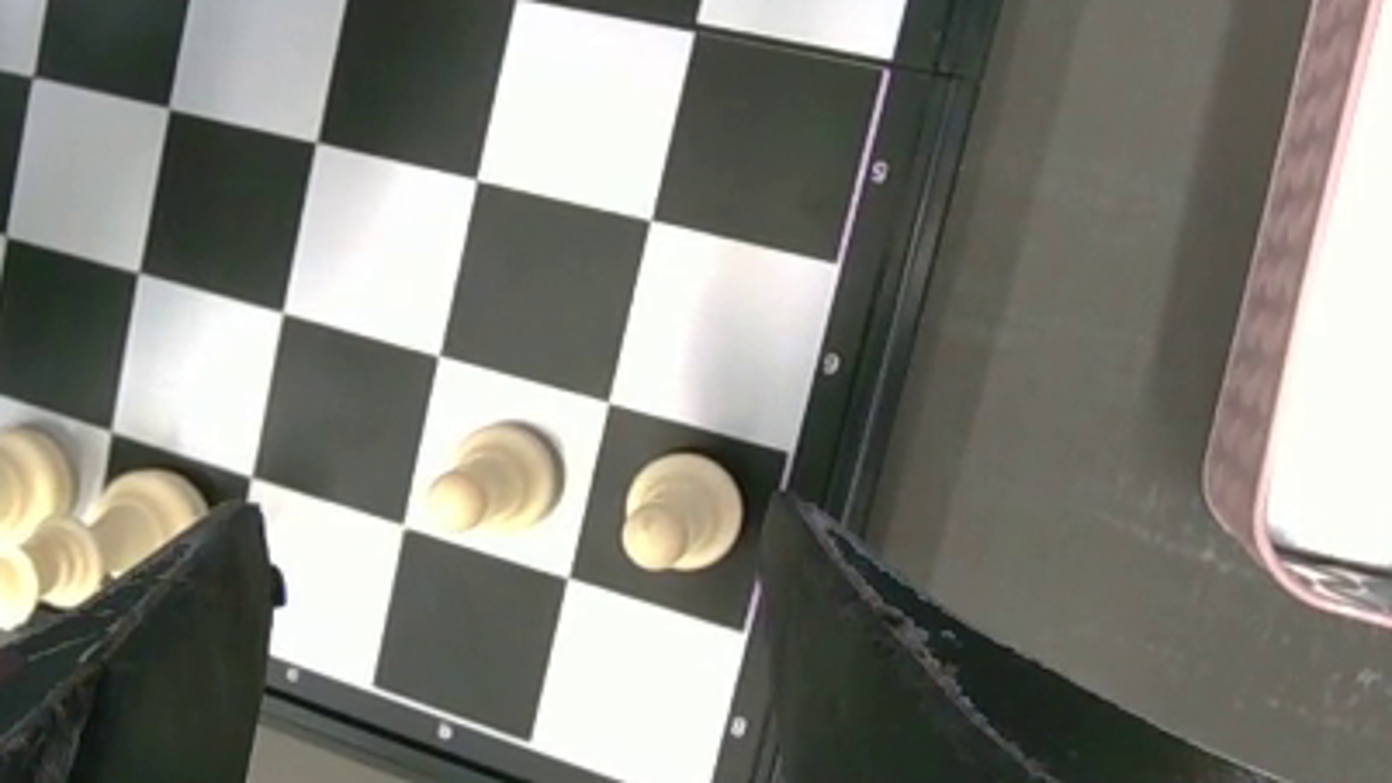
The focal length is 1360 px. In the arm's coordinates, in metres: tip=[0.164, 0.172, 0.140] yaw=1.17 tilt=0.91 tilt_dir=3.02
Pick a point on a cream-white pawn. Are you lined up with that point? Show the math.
Cream-white pawn: at (683, 500)
Where the gripper would land if it went straight down: (712, 452)
Offset right in the image ≈ -0.003 m
Offset up in the image ≈ -0.008 m
Image right, in the arm's axes = (cos(yaw), sin(yaw)) = (cos(1.17), sin(1.17)) = (0.390, 0.921)
Image up, in the arm's axes = (-sin(yaw), cos(yaw)) = (-0.921, 0.390)
Move = offset right × image right + offset up × image up = -0.003 × (0.390, 0.921) + (-0.008) × (-0.921, 0.390) = (0.006, -0.006) m
New position = tip + move = (0.164, 0.172) + (0.006, -0.006) = (0.170, 0.166) m
Length of the move = √(0.006² + (-0.006)²) = 0.008 m
Lined up (within 0.02 m)? 0.008 < 0.02, so yes
